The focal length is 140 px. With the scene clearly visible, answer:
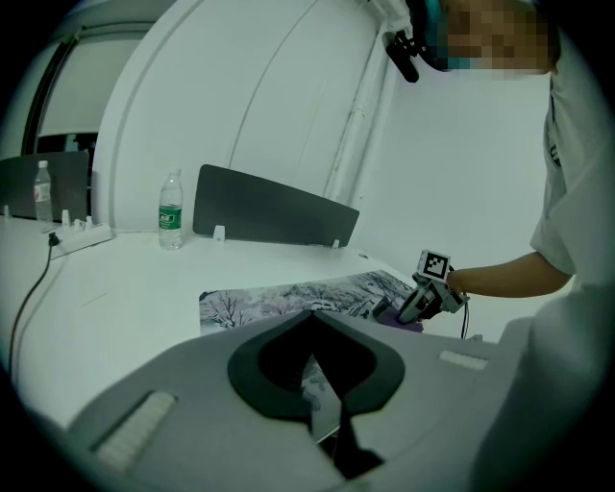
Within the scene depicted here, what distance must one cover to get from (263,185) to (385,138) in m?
0.928

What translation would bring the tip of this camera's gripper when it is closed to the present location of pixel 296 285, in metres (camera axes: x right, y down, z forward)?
(-0.045, 0.066, 0.275)

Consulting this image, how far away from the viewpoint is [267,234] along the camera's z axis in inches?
23.06

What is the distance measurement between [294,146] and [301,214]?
0.331 meters

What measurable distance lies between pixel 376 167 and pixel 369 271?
29.17 inches

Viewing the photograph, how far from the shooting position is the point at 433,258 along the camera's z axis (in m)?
0.274

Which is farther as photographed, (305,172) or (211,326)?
(305,172)

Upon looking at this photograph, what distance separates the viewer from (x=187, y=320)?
0.179 meters

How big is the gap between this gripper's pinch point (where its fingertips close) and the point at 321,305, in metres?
0.251

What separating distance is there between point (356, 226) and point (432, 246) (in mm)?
521

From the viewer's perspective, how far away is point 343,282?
1.592ft

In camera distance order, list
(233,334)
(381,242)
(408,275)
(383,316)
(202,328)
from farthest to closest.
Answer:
(381,242)
(408,275)
(383,316)
(202,328)
(233,334)

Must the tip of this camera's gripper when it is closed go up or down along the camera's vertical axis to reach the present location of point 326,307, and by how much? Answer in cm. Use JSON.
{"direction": "down", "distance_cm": 10.6}

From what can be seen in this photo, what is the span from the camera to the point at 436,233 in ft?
2.224

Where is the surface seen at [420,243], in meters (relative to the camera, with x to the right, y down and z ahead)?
(0.661, 0.008, 0.746)

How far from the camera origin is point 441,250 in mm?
660

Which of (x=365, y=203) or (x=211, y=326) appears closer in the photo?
(x=211, y=326)

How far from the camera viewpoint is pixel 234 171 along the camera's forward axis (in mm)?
419

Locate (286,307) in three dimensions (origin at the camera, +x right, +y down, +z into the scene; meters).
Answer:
(-0.051, 0.142, 0.298)

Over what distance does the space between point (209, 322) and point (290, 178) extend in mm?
652

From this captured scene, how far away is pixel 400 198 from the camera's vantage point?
2.715 ft

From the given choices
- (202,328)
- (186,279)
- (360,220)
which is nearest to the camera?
(202,328)

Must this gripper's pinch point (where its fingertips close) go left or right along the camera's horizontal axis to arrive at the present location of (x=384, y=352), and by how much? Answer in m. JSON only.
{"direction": "right", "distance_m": 0.026}

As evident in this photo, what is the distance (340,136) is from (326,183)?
285 mm

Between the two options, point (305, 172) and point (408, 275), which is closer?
point (305, 172)

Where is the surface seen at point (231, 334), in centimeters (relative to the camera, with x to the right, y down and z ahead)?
(-4.3, 5.0, 6.5)

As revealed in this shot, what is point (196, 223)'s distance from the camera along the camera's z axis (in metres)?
0.416
